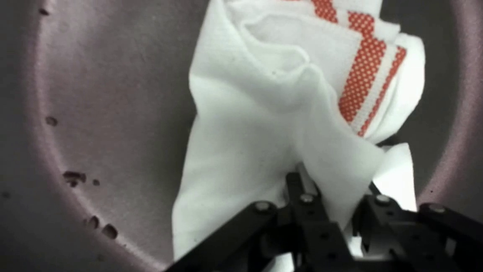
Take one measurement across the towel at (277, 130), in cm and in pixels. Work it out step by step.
Physical size ≈ 10.4 cm
Endpoints: (191, 130), (397, 130)
Apparent size = 397 - 191 = 206 px
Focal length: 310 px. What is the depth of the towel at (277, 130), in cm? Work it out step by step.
Distance from the camera = focal length × physical size / apparent size = 310 × 10.4 / 206 = 15.7 cm
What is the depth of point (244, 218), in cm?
11.2
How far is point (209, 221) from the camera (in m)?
0.15
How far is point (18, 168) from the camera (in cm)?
15.2
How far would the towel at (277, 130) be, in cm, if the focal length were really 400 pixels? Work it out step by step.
Distance from the camera = focal length × physical size / apparent size = 400 × 10.4 / 206 = 20.2 cm
